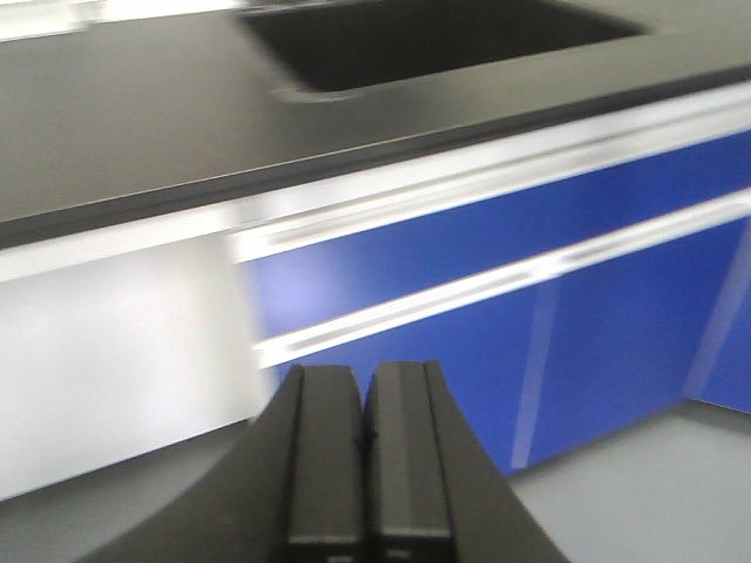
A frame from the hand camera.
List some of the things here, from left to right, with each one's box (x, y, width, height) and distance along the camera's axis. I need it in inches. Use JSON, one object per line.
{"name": "black sink", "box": [243, 0, 399, 91], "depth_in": 39.8}
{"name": "blue cabinet", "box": [278, 289, 258, 183], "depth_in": 30.2}
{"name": "blue cabinet", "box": [529, 222, 214, 240], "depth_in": 34.8}

